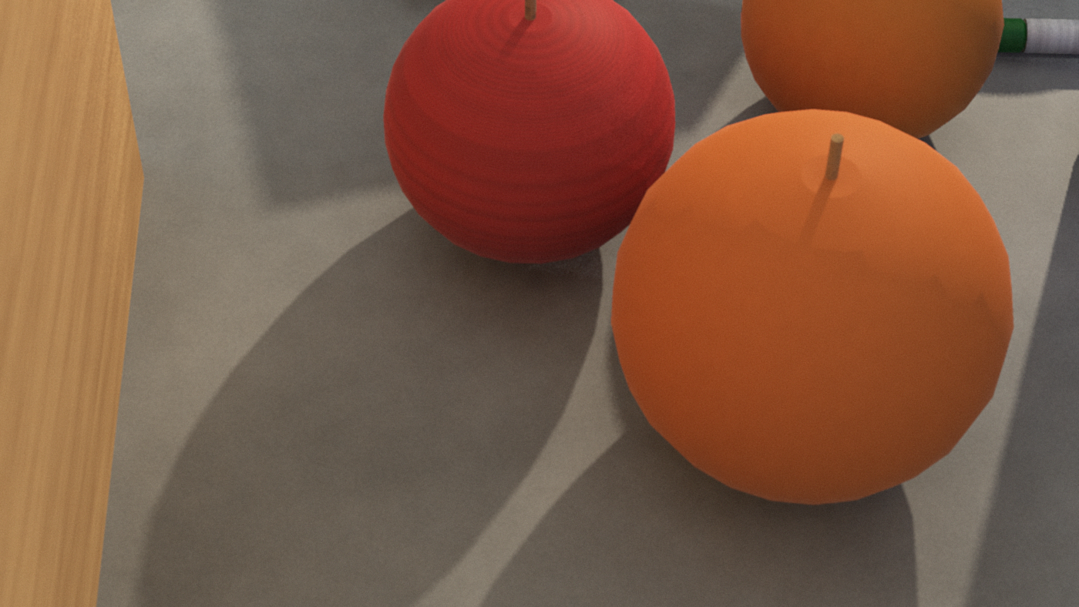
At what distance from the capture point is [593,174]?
447mm

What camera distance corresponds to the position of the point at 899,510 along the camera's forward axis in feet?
1.440

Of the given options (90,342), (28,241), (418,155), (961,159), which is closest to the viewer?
(28,241)

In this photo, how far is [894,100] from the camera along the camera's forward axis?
0.478 m

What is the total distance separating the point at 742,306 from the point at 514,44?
91 millimetres

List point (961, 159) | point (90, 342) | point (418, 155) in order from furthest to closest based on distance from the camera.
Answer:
point (961, 159) → point (418, 155) → point (90, 342)

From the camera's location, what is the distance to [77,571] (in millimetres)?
402

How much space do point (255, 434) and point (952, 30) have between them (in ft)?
0.606

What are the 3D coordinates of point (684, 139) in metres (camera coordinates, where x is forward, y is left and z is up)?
(0.515, -0.036, 0.041)

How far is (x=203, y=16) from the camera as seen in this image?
1.785ft

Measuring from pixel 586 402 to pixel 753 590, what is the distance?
0.060 metres

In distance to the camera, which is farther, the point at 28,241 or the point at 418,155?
the point at 418,155

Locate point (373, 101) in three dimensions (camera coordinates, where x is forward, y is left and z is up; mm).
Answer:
(523, 42, 52)

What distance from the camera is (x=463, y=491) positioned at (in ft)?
1.447

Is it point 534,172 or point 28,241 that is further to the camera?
point 534,172

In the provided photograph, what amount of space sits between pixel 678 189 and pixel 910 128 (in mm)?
102

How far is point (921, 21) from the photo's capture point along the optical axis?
18.54 inches

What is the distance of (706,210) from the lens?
0.400 m

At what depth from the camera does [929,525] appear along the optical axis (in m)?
0.436

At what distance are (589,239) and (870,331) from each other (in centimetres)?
9.3

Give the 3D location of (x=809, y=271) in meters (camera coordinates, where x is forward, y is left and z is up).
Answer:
(0.387, -0.051, 0.006)

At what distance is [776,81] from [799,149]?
0.291 feet
